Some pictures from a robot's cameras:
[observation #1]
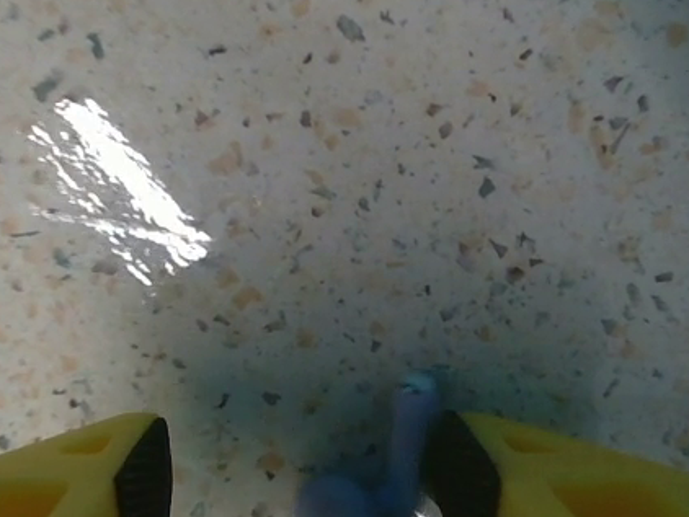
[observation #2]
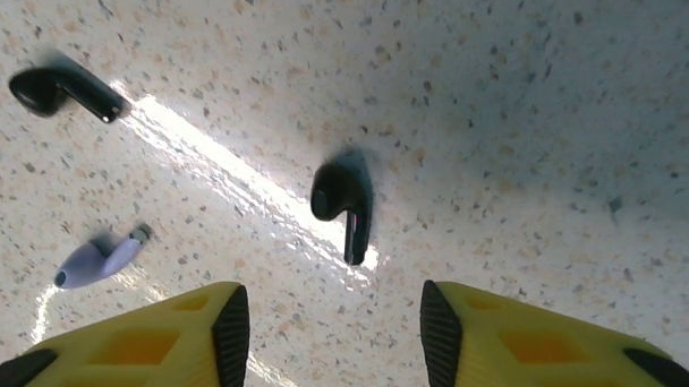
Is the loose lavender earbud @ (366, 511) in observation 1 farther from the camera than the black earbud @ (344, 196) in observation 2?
No.
